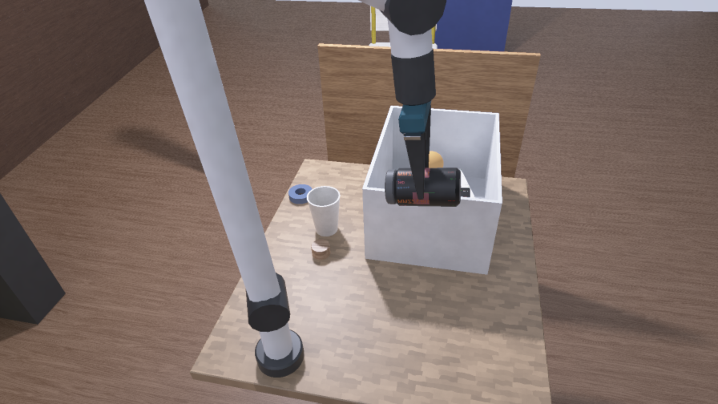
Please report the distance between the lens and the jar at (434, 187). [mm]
735 millimetres
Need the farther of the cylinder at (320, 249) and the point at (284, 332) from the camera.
The cylinder at (320, 249)
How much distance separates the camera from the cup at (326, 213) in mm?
1176 millimetres
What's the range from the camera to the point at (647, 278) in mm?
2010 millimetres
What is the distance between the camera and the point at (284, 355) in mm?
914 millimetres
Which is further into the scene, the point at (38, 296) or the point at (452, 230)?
The point at (38, 296)
